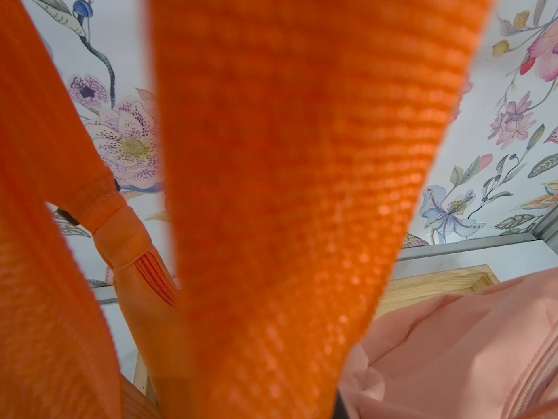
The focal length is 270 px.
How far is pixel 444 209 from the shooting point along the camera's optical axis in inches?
21.15

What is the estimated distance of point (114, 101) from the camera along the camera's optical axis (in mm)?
285

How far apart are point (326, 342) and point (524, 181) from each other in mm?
673

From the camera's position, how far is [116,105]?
28.7cm

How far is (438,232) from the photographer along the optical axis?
0.584 meters

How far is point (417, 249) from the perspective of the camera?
1.887 ft

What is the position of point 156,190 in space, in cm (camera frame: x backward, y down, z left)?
(-37.1, -2.5, 15.9)

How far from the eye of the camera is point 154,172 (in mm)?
350

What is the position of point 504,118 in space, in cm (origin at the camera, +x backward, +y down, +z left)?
(-39.9, -13.5, -35.7)

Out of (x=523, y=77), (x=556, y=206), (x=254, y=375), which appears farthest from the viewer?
(x=556, y=206)

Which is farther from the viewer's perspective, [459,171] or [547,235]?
[547,235]

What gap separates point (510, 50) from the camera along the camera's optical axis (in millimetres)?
323

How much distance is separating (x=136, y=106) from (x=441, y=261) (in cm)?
57.2

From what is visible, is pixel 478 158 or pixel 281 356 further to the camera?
pixel 478 158

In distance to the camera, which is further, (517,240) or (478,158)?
(517,240)

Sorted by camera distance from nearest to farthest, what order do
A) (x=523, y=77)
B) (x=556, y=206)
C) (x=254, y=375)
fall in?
1. (x=254, y=375)
2. (x=523, y=77)
3. (x=556, y=206)

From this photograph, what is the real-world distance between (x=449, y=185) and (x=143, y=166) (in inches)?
19.99

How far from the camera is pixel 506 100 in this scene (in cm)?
37.6

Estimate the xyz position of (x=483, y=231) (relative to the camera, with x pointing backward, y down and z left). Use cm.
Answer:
(-61.6, 4.9, -49.0)

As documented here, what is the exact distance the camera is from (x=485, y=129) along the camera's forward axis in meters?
0.409

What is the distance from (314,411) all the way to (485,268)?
1.793ft

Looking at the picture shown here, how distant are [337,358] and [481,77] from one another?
432 millimetres

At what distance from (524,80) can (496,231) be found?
393 mm
